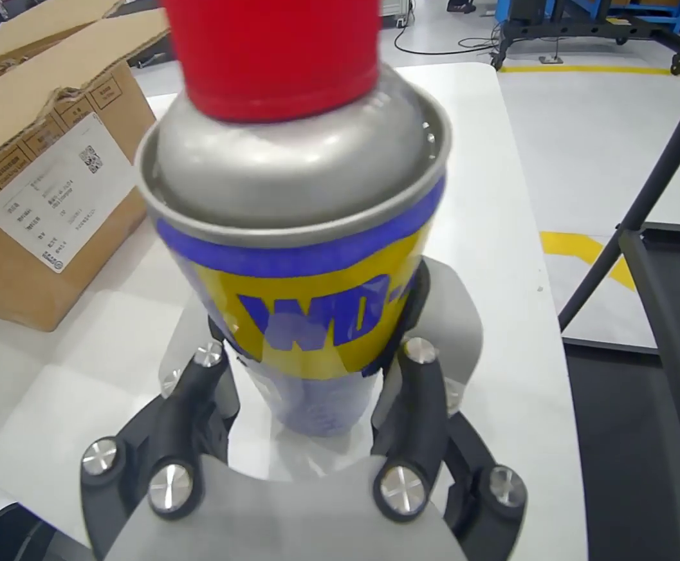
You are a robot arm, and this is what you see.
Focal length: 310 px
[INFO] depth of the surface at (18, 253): 19.3 centimetres
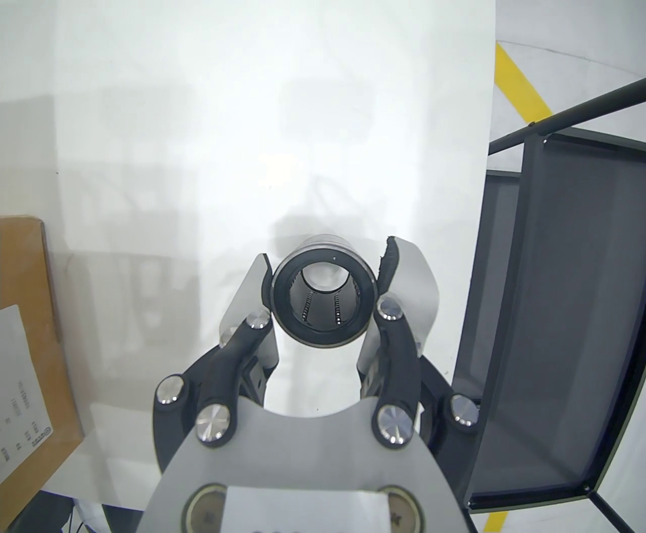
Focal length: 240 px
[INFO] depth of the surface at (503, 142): 44.9 centimetres
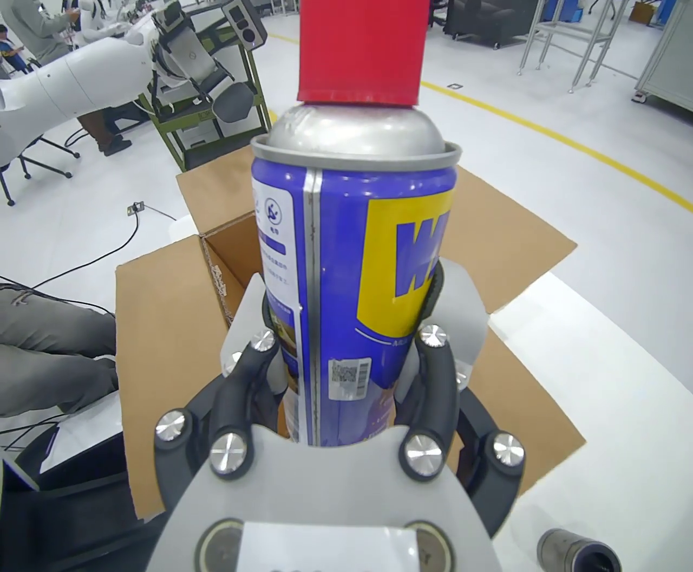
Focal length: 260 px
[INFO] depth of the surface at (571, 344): 36.7 centimetres
